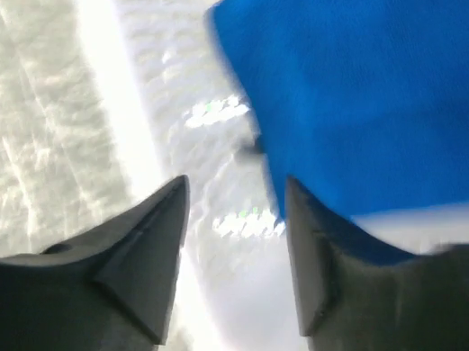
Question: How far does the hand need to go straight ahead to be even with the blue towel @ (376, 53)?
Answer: 6.7 cm

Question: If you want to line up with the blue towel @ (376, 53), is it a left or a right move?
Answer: right

